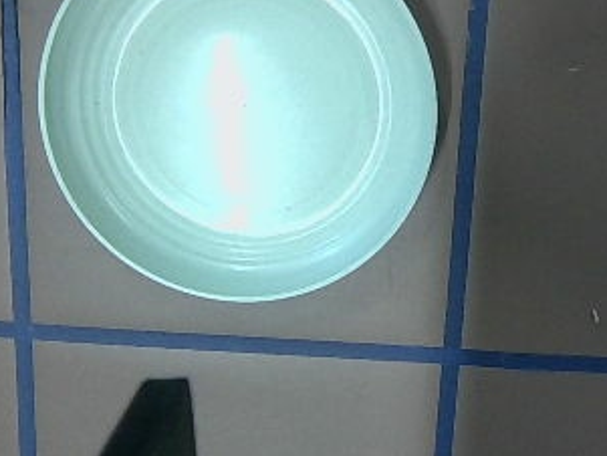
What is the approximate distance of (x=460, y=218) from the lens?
1.614 ft

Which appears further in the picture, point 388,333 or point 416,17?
point 388,333

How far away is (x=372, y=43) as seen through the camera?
0.472 meters

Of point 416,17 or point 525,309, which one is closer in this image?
point 416,17

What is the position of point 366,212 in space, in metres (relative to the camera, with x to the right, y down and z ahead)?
(0.033, -0.008, 0.492)

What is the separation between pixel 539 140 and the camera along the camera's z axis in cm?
47.7

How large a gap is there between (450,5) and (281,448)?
26.2 centimetres

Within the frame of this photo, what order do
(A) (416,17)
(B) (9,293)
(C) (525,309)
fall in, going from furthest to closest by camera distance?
(B) (9,293) → (C) (525,309) → (A) (416,17)

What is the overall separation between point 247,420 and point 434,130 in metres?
0.195

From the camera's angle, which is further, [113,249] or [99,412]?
[99,412]

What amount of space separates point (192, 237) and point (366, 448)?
153 millimetres

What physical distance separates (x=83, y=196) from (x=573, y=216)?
0.257 m

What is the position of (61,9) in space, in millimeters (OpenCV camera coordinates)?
(-121, -110, 478)

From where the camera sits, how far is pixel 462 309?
0.504 m

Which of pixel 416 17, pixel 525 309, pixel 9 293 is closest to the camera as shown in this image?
pixel 416 17

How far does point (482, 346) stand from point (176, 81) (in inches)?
8.52

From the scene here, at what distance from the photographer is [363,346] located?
0.516 meters

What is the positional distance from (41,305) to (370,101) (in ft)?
0.702

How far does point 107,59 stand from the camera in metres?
0.489

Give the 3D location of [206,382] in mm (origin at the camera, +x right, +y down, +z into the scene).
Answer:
(-53, 85, 532)

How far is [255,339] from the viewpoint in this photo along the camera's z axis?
0.523 metres

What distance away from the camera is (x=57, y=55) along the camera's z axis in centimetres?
48.7

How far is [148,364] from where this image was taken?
0.534 meters
